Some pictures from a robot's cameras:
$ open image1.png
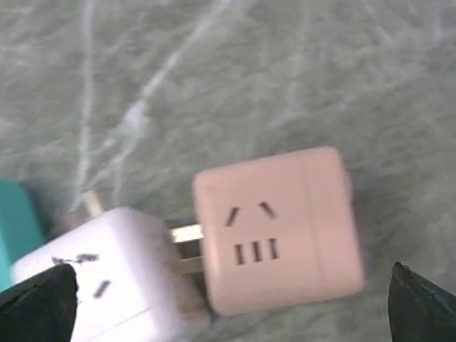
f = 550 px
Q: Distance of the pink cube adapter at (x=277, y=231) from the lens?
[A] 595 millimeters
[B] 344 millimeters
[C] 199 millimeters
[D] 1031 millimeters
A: C
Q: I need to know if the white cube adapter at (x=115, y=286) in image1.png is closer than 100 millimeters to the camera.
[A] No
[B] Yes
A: A
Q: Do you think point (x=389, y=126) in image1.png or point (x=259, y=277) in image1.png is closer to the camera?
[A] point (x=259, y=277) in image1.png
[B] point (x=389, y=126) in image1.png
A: A
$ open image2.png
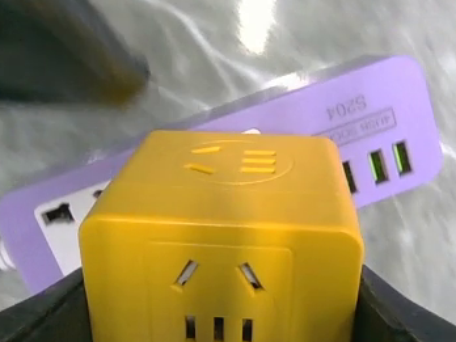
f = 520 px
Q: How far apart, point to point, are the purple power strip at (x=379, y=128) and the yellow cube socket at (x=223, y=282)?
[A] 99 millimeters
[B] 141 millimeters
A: A
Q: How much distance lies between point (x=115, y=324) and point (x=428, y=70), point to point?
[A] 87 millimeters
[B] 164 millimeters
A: B
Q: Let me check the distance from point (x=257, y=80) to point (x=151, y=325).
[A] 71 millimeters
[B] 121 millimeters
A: B
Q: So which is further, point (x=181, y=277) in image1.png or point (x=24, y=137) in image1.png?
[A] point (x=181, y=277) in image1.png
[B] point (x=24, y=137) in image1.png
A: B
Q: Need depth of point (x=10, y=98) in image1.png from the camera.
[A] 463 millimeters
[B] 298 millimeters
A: B
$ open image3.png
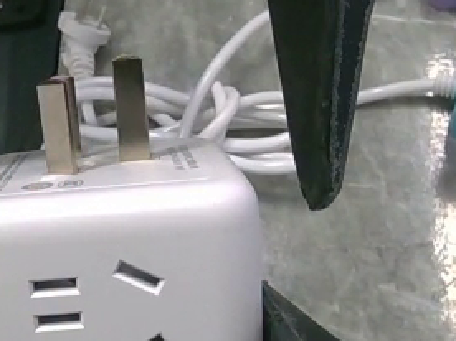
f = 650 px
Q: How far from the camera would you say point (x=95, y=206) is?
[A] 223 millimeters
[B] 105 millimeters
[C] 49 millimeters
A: B
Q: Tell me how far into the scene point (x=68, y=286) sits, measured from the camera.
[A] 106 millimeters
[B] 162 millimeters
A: A
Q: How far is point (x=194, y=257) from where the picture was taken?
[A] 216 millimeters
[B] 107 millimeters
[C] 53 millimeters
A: B
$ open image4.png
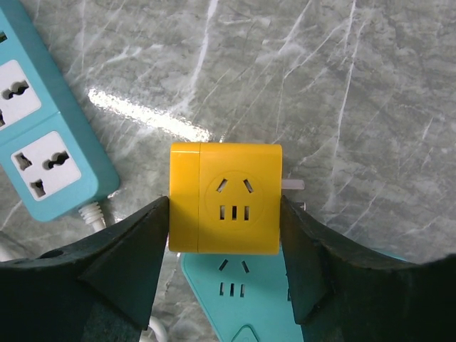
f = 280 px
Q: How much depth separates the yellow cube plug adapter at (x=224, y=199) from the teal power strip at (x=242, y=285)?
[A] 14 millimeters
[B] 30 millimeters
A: B
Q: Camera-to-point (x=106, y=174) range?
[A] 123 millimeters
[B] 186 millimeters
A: B
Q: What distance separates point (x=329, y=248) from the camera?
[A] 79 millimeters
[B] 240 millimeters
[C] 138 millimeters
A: A
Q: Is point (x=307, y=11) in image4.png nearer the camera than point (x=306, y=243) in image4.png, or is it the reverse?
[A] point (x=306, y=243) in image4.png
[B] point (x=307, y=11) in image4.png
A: A
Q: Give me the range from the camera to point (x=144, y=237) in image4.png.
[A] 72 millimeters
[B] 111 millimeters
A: B
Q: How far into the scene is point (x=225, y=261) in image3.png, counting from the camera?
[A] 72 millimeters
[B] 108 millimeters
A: B
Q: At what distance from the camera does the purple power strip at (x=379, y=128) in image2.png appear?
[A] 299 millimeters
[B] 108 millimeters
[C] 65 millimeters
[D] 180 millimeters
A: D
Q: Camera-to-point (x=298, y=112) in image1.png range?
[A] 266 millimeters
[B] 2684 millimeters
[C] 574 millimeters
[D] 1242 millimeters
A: A
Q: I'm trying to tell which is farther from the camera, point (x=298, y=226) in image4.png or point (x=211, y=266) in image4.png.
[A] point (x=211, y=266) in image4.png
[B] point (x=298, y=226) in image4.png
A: A
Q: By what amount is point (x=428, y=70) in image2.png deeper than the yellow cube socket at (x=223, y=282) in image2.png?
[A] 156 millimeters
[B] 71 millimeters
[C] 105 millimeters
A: C
